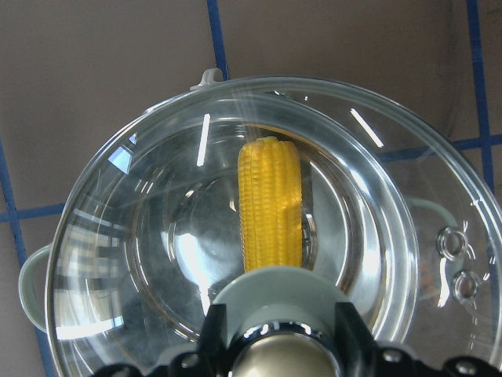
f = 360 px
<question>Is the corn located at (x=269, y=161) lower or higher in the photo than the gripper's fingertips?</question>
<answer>higher</answer>
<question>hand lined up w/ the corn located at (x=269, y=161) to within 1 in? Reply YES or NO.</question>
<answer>NO</answer>
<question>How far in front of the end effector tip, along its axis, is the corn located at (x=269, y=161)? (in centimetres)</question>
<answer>11.2</answer>
